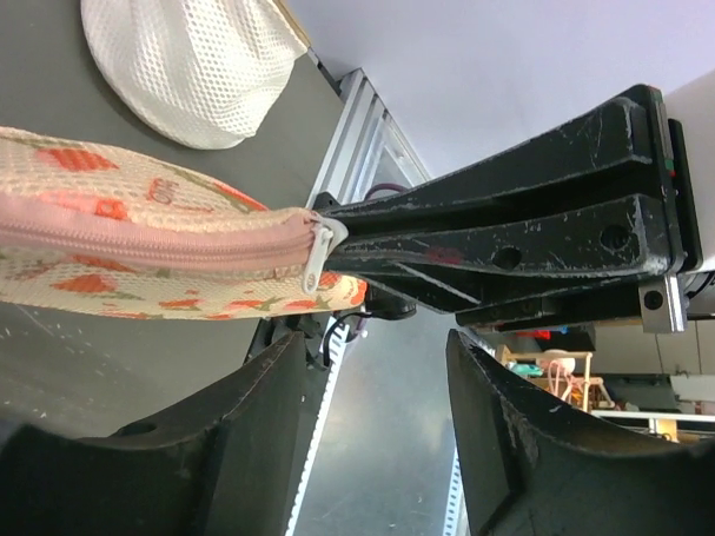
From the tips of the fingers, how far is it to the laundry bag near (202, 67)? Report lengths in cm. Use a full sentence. The separation between the fingertips and the laundry bag near (202, 67) measures 28.1 cm.
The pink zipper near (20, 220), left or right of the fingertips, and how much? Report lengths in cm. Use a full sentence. I need to move sideways to line up with the pink zipper near (20, 220), and the move is 7.7 cm to the left.
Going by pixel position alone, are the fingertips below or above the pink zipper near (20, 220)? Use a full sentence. The fingertips appear below the pink zipper near (20, 220) in the picture.
